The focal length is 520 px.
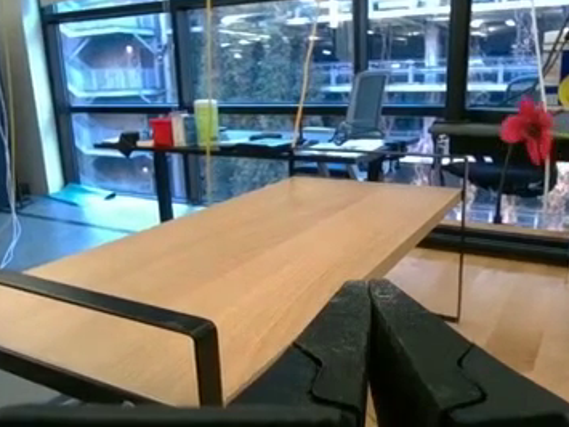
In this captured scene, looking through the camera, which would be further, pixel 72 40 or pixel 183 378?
pixel 72 40

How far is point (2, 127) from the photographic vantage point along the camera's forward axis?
149.86 inches

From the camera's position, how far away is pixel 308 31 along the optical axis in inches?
130.28

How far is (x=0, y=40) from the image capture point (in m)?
3.787

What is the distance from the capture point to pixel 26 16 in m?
3.849

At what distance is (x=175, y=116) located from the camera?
2.416 m

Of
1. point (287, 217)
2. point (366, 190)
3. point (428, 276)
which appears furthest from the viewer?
point (428, 276)

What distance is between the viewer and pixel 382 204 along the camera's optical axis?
1.534 ft

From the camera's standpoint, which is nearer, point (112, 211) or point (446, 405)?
point (446, 405)

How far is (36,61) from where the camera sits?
392.0cm

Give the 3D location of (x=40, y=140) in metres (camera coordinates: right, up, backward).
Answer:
(-1.783, 0.536, -3.930)

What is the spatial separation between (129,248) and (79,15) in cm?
401.5

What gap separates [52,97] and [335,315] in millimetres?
4449

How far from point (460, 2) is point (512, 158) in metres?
0.345

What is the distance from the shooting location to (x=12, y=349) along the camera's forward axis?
0.245 metres

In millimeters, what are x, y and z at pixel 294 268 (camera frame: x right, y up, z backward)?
(6, -34, -317)

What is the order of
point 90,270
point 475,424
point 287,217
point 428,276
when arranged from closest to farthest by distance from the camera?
point 475,424
point 90,270
point 287,217
point 428,276

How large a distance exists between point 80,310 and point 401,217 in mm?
255

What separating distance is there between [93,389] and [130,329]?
0.133 feet

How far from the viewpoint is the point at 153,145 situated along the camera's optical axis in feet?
8.049

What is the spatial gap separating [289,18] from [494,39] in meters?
1.277

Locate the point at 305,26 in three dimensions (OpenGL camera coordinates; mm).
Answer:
(138, 1192, -3310)

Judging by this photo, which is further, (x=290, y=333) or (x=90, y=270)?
(x=90, y=270)
